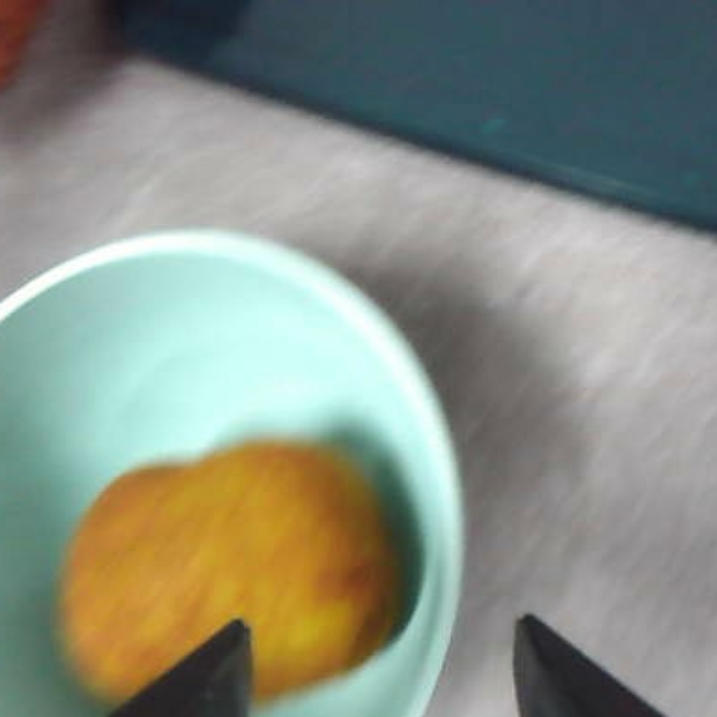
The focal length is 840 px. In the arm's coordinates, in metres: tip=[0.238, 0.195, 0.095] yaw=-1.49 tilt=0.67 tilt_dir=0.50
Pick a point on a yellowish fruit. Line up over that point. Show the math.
Yellowish fruit: at (222, 568)
Spot straight below the gripper: (424, 645)
Error right in the picture: about -0.041 m
Error up in the picture: about 0.013 m
Picture right, in the arm's axes = (cos(yaw), sin(yaw)) = (cos(-1.49), sin(-1.49)) = (0.081, -0.997)
Picture up, in the arm's axes = (-sin(yaw), cos(yaw)) = (0.997, 0.081)
Move = error right * picture right + error up * picture up = -0.041 * (0.081, -0.997) + 0.013 * (0.997, 0.081) = (0.010, 0.042) m
Goal = tip + move = (0.238, 0.195) + (0.010, 0.042) = (0.248, 0.237) m
Distance to move = sqrt(0.010^2 + 0.042^2) = 0.043 m
Already lined up (within 0.02 m)? 0.043 >= 0.02, so no
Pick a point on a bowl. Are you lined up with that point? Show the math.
Bowl: at (10, 429)
Spot straight below the gripper: (424, 645)
Error right in the picture: about -0.097 m
Error up in the picture: about 0.046 m
Picture right, in the arm's axes = (cos(yaw), sin(yaw)) = (cos(-1.49), sin(-1.49)) = (0.081, -0.997)
Picture up, in the arm's axes = (-sin(yaw), cos(yaw)) = (0.997, 0.081)
Move = error right * picture right + error up * picture up = -0.097 * (0.081, -0.997) + 0.046 * (0.997, 0.081) = (0.038, 0.100) m
Goal = tip + move = (0.238, 0.195) + (0.038, 0.100) = (0.276, 0.295) m
Distance to move = sqrt(0.038^2 + 0.100^2) = 0.107 m
Lined up (within 0.02 m)? 0.107 >= 0.02, so no
